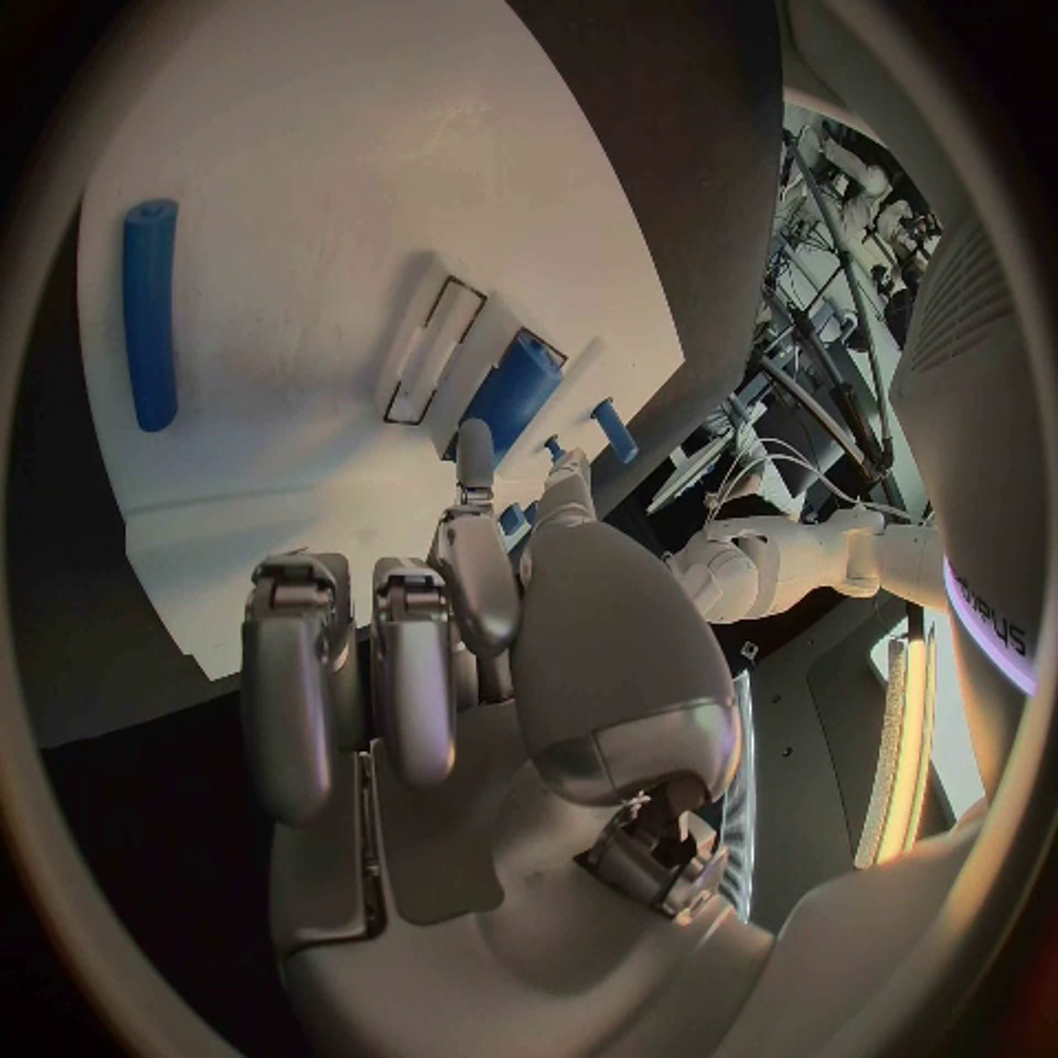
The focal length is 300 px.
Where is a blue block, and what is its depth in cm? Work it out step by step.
Pixel: (512, 395)
Opposite edges: (487, 378), (534, 414)
Size in the image = √((534 − 487)² + (414 − 378)²) = 59 px
Actual size ≈ 2.5 cm
Distance from the camera = focal length × actual size ÷ size in the image = 300 × 2.5 ÷ 59 = 12.7 cm
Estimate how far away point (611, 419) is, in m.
0.22
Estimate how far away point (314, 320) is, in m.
0.07
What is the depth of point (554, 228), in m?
0.10
